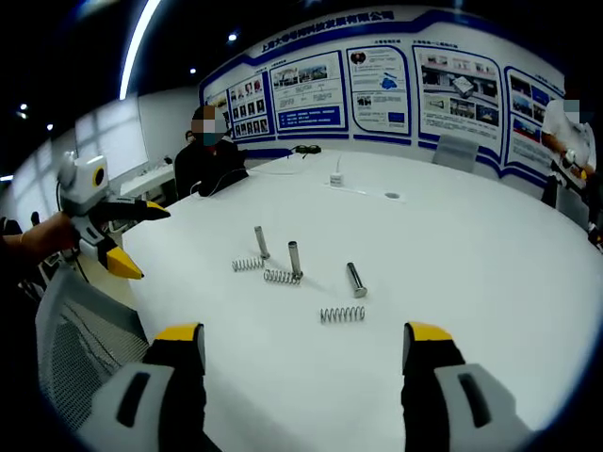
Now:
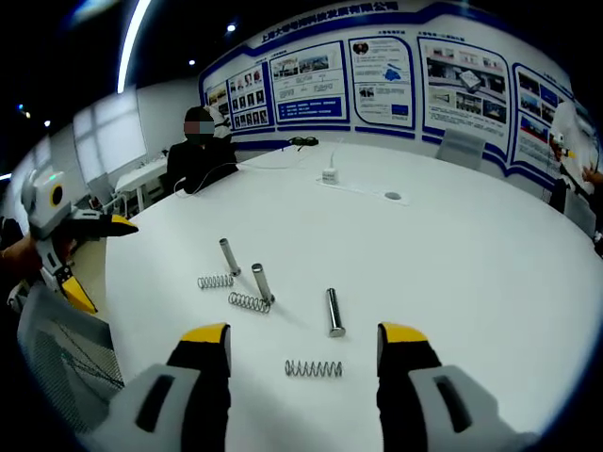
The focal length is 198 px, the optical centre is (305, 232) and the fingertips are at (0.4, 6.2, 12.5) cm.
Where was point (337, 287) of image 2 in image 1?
[356, 262]
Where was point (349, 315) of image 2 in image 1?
[368, 283]
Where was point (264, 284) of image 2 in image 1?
[296, 260]
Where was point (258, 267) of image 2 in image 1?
[293, 244]
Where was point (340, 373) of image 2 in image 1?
[363, 316]
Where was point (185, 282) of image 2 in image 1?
[218, 265]
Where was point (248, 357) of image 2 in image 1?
[283, 317]
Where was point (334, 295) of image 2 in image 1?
[354, 267]
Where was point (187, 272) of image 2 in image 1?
[218, 258]
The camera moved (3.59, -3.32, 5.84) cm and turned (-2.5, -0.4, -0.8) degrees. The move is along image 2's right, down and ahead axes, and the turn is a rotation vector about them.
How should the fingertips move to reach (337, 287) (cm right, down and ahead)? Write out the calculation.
In image 1: (356, 262)
Lens distortion: small
Without the rotation = (356, 262) rotated by (2.5, 0.4, 0.8) degrees = (357, 254)
Parallax in y = 254 - 287 = -33 px
Pixels from centre = 254 - 232 = 22 px
Depth = (focal length × move down - pixels from centre × move ahead) / parallax = (198 × (-3.32) - 22 × 5.84) / (-33) = (-657.36 - 128.48) / (-33) = -785.84 / (-33) = 23.8 cm
Right of the camera ≈ 4.1 cm
Down from the camera ≈ 6.9 cm
Offset = (right, down, depth) - fingertips = (4.1, 6.9, 23.8) - (0.4, 6.2, 12.5) = (3.7, 0.7, 11.3) cm
Between the fingers? no
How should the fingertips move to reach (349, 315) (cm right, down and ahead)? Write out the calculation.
In image 1: (368, 283)
Lens distortion: too large to triangulate
Estimated depth ≈ 20.1 cm
Right of the camera ≈ 4.8 cm
Down from the camera ≈ 9.2 cm
Offset = (right, down, depth) - fingertips = (4.8, 9.2, 20.1) - (0.4, 6.2, 12.5) = (4.4, 3.0, 7.6) cm
Between the fingers? no
